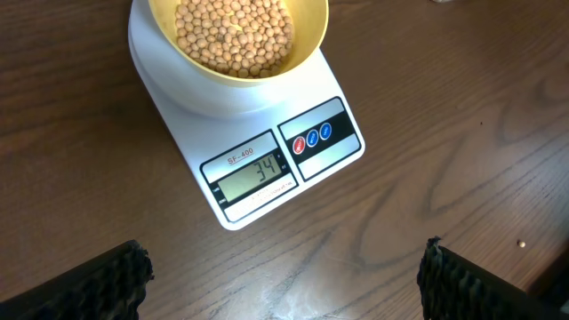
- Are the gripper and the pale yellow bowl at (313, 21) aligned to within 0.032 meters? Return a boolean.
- False
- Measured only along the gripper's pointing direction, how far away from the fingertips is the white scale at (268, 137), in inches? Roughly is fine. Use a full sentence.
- Moving straight along its axis, the tool tip reaches the level of the white scale at (268, 137) after 6 inches.
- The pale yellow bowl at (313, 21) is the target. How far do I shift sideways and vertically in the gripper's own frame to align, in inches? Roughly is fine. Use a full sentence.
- The in-plane displacement from the gripper axis to the pale yellow bowl at (313, 21) amounts to 1 inch to the right and 3 inches up.
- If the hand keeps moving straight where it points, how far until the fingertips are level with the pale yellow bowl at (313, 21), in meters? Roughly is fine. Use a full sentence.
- Along the gripper's pointing direction, the pale yellow bowl at (313, 21) lies ahead of the fingertips by 0.17 meters.
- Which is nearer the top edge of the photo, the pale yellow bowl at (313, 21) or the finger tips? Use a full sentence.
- The pale yellow bowl at (313, 21) is closer to the top edge than the finger tips.
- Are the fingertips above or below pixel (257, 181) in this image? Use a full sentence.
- In the image, the fingertips are below pixel (257, 181).
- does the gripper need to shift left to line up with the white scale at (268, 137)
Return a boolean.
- True
